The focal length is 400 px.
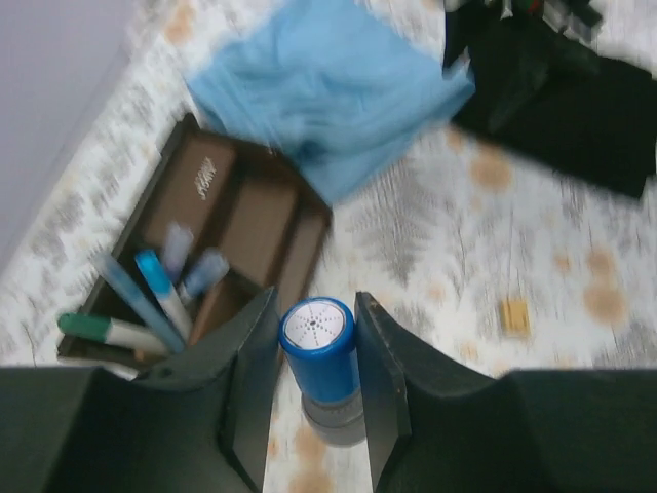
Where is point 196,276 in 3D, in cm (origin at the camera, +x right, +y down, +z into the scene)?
(-8.6, 1.8, 28.0)

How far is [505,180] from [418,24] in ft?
0.833

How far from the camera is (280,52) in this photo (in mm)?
495

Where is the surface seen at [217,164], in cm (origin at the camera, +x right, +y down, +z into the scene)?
(-8.1, -6.7, 31.6)

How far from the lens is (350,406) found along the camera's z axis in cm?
15.3

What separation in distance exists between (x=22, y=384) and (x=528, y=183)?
0.481 meters

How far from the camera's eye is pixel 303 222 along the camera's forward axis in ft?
1.251

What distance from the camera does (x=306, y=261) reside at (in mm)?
372

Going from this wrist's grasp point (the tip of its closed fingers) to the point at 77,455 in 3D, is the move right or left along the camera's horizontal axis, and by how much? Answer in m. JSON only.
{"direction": "left", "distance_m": 0.017}

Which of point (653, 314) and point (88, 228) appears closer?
point (653, 314)

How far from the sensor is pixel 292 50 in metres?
0.499

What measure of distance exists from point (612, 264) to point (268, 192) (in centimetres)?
34.5

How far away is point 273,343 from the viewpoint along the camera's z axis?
0.100 meters

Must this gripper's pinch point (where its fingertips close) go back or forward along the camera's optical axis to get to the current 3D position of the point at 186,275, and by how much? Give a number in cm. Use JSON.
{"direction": "forward", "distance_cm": 13.6}

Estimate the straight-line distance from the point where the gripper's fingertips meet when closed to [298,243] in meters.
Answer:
0.230

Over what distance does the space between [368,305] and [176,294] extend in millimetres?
190

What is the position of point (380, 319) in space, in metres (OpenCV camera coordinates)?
(0.016, 0.019, 0.110)

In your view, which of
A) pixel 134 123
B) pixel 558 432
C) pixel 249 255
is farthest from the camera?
pixel 134 123

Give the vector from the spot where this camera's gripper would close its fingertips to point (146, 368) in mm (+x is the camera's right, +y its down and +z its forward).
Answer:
(-114, 60, 115)

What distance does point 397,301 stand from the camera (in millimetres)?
398

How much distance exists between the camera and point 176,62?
0.536m

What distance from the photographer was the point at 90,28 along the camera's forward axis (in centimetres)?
49.0

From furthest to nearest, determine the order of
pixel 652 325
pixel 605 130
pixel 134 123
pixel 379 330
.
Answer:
1. pixel 134 123
2. pixel 605 130
3. pixel 652 325
4. pixel 379 330

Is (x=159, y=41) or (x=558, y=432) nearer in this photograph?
(x=558, y=432)

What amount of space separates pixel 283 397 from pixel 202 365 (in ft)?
1.034

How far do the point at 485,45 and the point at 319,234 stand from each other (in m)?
0.327

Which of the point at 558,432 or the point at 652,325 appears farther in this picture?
the point at 652,325
